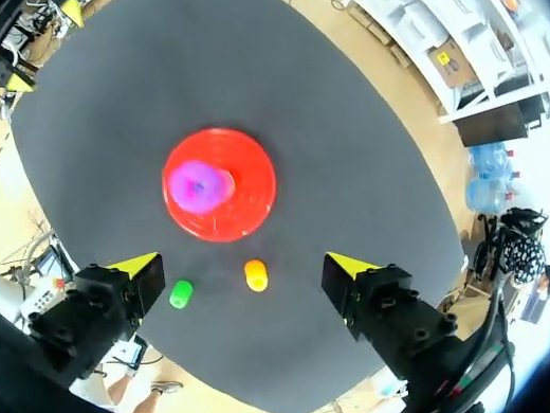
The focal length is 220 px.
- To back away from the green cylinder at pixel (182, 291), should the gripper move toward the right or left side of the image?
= right
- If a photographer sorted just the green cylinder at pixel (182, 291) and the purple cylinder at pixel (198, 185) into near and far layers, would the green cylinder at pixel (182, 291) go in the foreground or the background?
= the background
